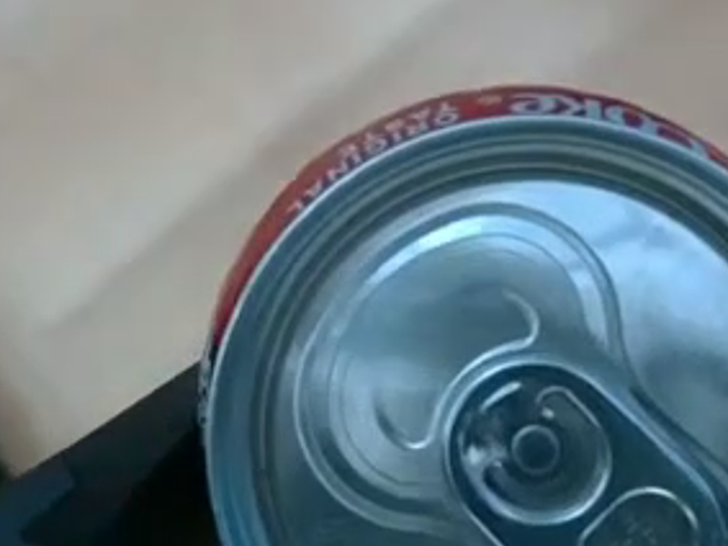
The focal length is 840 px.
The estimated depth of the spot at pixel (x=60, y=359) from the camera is twenty-two centimetres.
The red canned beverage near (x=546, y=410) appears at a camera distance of eight centimetres.
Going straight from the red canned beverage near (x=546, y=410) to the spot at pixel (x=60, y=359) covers seventeen centimetres.
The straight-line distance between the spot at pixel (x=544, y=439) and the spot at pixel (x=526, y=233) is two centimetres.
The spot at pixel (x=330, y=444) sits eight centimetres from the camera.
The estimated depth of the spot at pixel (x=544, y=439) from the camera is eight centimetres.
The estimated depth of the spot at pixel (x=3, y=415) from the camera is twenty-two centimetres.
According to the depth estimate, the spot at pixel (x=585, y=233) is eight centimetres from the camera.
